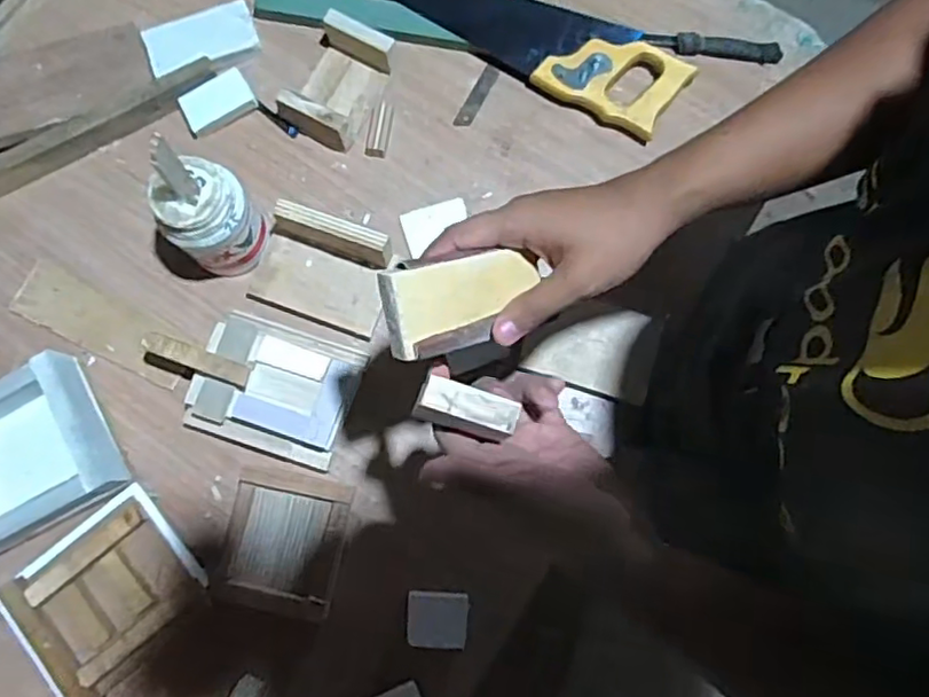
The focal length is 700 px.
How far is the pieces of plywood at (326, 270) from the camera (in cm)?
66.8
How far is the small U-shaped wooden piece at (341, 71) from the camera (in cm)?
72.7
